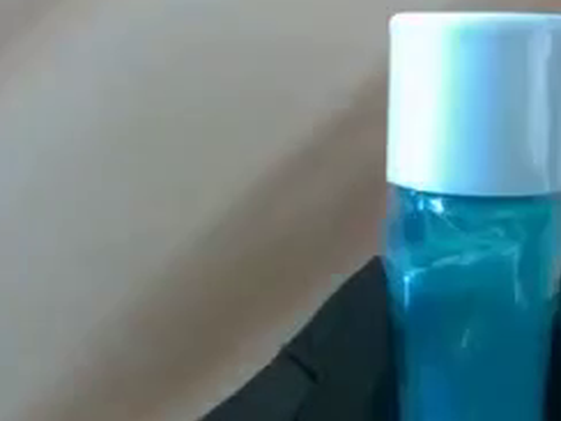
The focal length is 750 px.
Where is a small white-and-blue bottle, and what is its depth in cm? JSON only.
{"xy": [486, 65], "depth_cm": 8.0}
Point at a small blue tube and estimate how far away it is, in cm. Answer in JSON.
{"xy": [474, 247], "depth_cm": 8.1}
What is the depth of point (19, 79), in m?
0.136
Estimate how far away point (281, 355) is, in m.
0.075
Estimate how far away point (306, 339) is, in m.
0.079
